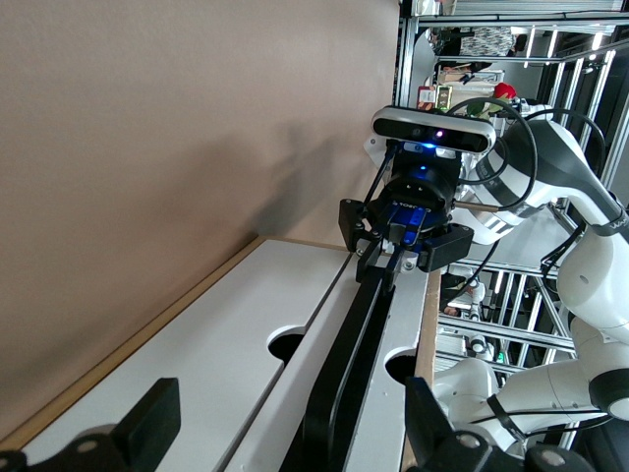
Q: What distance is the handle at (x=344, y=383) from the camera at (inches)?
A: 8.0 inches
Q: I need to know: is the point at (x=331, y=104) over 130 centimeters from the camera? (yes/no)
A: no
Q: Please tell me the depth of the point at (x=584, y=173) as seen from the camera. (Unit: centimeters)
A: 45.8 centimeters
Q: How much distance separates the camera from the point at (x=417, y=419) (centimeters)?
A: 13.0 centimeters
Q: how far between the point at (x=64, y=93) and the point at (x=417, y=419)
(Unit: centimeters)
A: 22.7 centimeters
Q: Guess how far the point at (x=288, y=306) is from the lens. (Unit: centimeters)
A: 31.6 centimeters
